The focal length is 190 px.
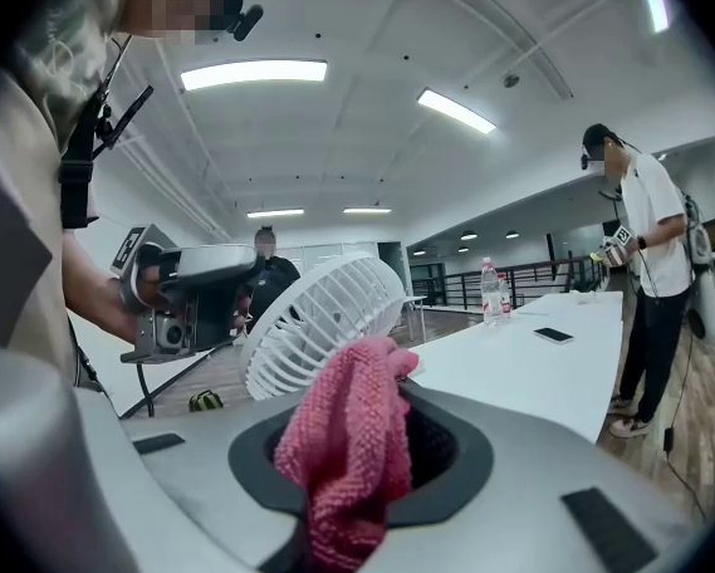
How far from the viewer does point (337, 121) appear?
94.41 inches

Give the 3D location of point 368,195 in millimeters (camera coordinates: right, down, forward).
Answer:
(297, -2477, 4822)

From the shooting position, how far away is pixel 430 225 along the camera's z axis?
455.3 centimetres

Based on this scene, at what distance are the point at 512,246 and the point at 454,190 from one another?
3.327 meters

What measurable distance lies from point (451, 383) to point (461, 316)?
4097mm

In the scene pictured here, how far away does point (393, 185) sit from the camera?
4498mm

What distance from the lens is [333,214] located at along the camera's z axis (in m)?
5.063

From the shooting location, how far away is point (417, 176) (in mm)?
4131

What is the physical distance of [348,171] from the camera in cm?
383.5

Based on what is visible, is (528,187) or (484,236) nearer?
(528,187)

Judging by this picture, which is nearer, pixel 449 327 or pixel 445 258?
pixel 449 327

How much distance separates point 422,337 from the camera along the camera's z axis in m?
2.879

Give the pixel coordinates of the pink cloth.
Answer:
(342, 451)

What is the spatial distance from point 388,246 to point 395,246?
0.189m

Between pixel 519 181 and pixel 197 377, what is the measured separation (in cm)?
597.3

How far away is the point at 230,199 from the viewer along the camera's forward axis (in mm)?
3738

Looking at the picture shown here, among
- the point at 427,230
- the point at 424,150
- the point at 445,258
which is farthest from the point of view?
the point at 445,258

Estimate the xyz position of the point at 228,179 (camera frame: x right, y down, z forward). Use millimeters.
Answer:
(-2682, -2207, 3160)
